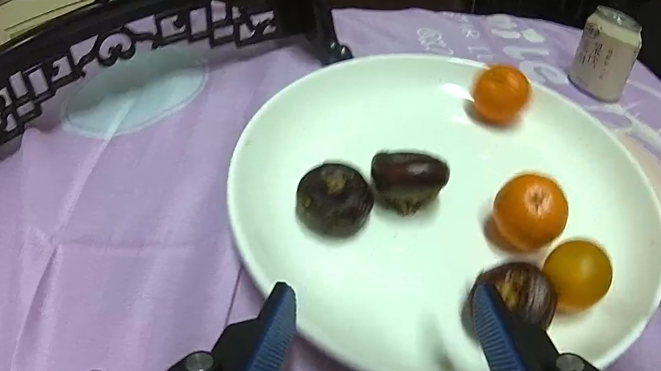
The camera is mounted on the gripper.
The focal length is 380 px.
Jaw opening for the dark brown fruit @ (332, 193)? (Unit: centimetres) 3.9 cm
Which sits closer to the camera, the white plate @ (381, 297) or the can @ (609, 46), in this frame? the white plate
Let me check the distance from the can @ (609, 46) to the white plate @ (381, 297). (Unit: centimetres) 32.8 cm
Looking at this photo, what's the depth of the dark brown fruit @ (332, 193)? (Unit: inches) 7.4 in
